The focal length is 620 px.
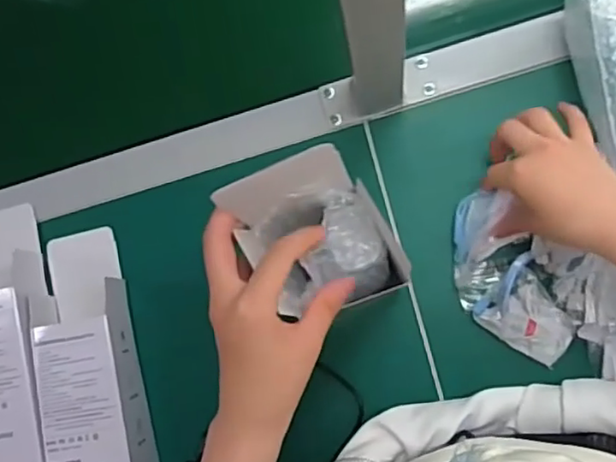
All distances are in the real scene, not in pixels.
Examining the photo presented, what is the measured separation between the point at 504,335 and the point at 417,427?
112mm

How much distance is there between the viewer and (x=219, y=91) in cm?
102.7

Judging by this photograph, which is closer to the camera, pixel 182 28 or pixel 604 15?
pixel 604 15

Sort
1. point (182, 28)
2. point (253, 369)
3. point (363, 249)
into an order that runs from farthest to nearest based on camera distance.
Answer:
point (182, 28) > point (363, 249) > point (253, 369)

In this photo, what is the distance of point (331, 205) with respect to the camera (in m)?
0.36

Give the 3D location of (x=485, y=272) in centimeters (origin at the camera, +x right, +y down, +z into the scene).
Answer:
(15.1, 3.7, 52.9)

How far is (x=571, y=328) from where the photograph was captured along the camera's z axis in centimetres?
50.1

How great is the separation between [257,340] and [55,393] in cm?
25.7

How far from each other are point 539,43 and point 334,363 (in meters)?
0.32

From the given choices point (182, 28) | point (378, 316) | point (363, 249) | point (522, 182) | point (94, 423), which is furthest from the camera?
point (182, 28)

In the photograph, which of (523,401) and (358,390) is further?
(358,390)

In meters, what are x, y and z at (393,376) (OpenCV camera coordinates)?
(0.074, 0.127, 0.529)

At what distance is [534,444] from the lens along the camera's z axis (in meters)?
0.41

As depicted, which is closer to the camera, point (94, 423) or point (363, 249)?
point (363, 249)

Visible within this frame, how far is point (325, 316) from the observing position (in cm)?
35.9

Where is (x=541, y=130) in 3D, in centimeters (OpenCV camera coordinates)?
(17.3, -7.3, 46.9)

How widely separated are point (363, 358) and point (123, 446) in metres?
0.21

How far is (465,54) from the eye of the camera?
55.9cm

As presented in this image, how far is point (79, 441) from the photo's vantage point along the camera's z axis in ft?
1.61

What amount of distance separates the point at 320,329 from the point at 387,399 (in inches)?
7.91

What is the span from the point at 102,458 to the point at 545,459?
337 mm

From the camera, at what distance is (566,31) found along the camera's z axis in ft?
1.71

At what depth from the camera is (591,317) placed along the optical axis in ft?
1.63
